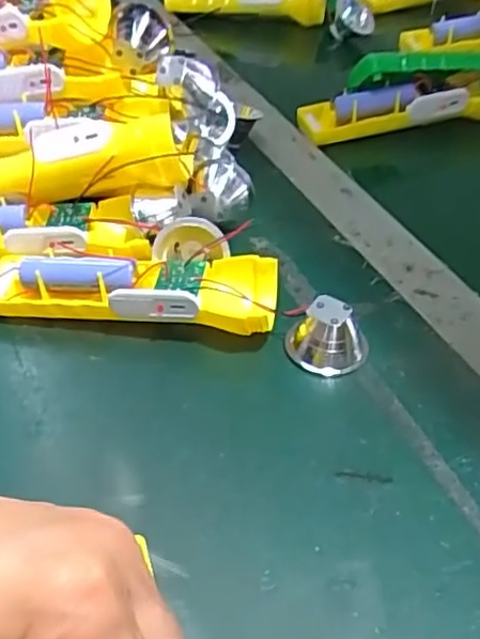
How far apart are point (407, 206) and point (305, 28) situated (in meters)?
0.255

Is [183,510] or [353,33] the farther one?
[353,33]

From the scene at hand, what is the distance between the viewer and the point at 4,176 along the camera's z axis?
40.7cm

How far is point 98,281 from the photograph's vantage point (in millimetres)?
356

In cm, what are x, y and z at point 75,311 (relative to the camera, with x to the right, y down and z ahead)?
(-9.2, -0.3, 35.6)

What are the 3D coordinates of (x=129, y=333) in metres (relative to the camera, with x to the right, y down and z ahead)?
(-0.063, 0.009, 0.362)

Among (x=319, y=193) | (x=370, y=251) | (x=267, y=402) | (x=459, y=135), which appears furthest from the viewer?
(x=459, y=135)

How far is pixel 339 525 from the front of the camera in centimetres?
27.4

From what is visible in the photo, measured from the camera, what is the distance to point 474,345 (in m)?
0.362

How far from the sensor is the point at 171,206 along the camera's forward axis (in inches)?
15.54

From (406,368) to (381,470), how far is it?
0.072 m

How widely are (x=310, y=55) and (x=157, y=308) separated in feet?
1.634

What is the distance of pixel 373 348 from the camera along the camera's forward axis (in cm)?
35.7

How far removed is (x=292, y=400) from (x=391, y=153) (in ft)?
1.031

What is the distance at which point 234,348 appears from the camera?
356 millimetres

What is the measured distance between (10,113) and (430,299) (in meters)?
0.289

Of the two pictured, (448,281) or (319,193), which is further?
(319,193)

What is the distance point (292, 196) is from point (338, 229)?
4.5cm

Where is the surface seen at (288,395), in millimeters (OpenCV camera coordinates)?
(25, 41, 329)

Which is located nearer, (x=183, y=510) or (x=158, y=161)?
(x=183, y=510)

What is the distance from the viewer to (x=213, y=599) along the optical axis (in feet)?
0.804

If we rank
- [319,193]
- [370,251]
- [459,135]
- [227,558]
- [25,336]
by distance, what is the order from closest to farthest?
[227,558] → [25,336] → [370,251] → [319,193] → [459,135]

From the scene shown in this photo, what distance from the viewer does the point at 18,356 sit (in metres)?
0.356
